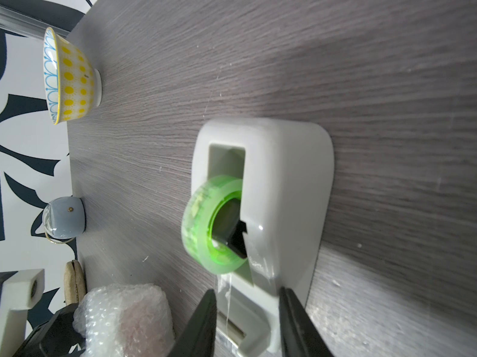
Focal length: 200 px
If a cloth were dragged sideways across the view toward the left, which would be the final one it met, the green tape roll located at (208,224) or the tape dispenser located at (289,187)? the green tape roll
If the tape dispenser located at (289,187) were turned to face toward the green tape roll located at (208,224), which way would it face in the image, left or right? left
